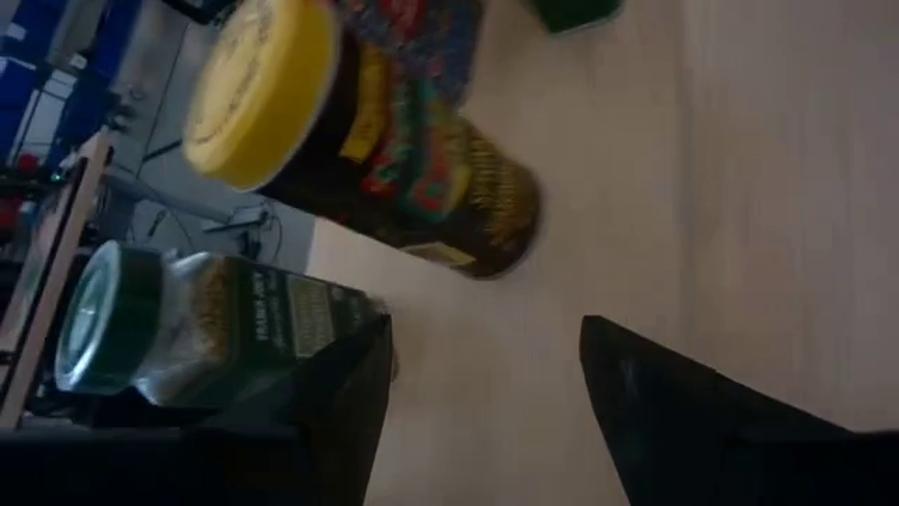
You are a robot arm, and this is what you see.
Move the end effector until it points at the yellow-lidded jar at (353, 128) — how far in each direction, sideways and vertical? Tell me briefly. Needs 3 cm left and 5 cm up to point at the yellow-lidded jar at (353, 128).
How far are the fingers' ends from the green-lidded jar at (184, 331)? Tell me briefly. My estimate: 9 cm.
